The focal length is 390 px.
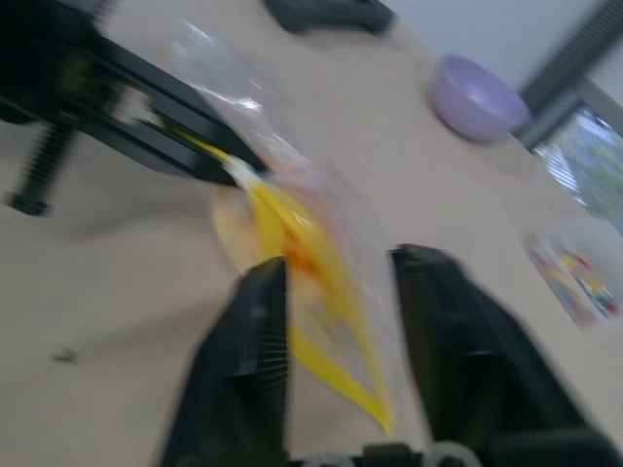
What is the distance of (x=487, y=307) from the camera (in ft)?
0.227

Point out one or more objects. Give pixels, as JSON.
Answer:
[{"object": "yellow strip", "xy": [337, 282]}]

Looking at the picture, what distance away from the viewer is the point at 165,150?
155mm

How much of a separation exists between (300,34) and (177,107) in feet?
1.019

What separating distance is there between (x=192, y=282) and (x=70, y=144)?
8.3 centimetres

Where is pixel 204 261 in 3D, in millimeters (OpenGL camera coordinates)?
(-55, -14, -204)

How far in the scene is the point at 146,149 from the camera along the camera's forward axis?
0.505 ft

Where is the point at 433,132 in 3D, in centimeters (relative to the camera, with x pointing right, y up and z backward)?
(13.2, 10.7, -40.3)

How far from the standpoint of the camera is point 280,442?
0.244 ft

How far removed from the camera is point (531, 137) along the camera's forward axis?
2.284ft

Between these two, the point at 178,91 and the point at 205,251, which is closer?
the point at 178,91

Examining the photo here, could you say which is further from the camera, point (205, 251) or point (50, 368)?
point (205, 251)

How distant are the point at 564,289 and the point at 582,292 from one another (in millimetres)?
23

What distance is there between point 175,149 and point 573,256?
0.373 meters

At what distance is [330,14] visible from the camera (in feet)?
1.311

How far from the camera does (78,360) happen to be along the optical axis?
156 millimetres

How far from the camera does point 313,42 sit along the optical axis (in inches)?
16.37

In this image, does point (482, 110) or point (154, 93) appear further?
point (482, 110)
